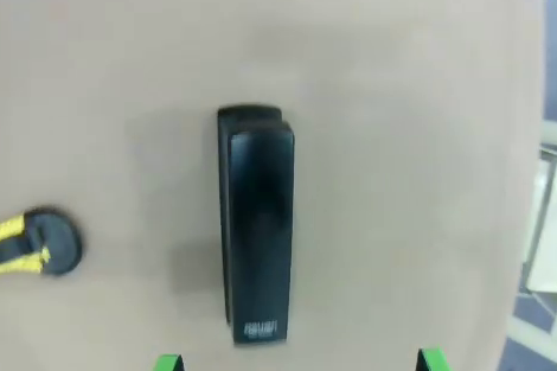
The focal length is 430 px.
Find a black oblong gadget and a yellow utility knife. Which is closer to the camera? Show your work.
Black oblong gadget: at (256, 140), depth ≈ 16.8 cm
Yellow utility knife: at (38, 242), depth ≈ 19.8 cm
Compare the depths: 16.8 < 19.8
Closer: black oblong gadget
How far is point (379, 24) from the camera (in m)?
0.211
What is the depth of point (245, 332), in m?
0.204
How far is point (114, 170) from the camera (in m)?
0.207
